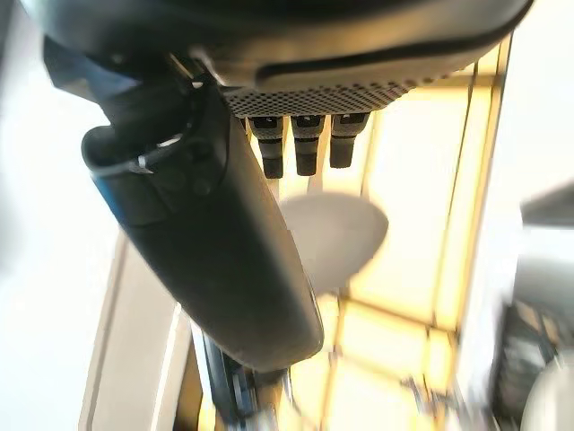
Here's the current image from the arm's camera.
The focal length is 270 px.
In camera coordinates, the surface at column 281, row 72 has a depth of 0.051 m.
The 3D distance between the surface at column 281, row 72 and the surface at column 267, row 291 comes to 0.052 m.
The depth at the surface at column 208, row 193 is 0.053 m.
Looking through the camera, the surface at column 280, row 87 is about 0.055 m away.
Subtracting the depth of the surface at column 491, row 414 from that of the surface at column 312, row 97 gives -0.428 m.
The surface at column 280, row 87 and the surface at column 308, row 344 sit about 0.089 m from each other.
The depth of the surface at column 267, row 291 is 0.074 m.
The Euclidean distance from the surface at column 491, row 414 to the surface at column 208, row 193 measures 0.699 m.
